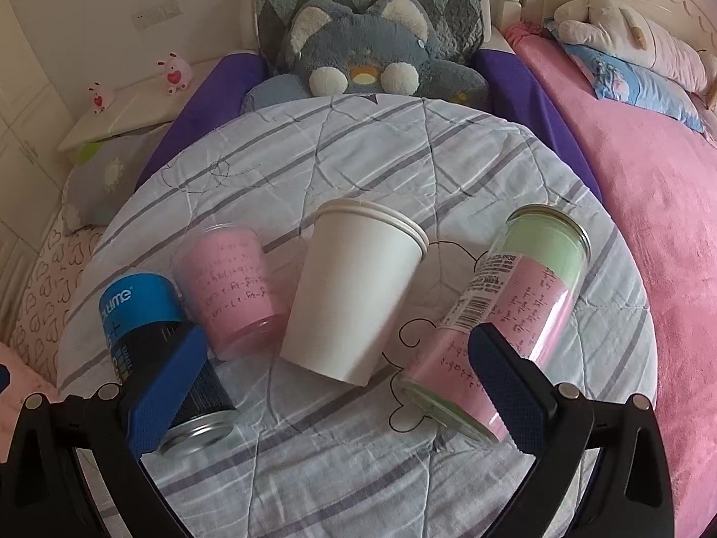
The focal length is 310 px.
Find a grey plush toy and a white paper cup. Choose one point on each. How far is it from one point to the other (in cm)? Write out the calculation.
Grey plush toy: pixel (337, 50), depth ≈ 68.1 cm
White paper cup: pixel (365, 249), depth ≈ 16.3 cm
Offset across the image ≈ 47.0 cm
Depth offset = 68.1 − 16.3 = 51.8 cm
Total distance = √(offset across the image² + depth offset²) = √(47.0² + 51.8²) = 69.9 cm
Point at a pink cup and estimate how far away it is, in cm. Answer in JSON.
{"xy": [219, 268], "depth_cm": 17.3}
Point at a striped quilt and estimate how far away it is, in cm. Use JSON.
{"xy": [323, 462], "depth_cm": 15.4}
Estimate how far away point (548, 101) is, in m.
0.528
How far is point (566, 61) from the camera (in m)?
0.629
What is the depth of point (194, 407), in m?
0.134
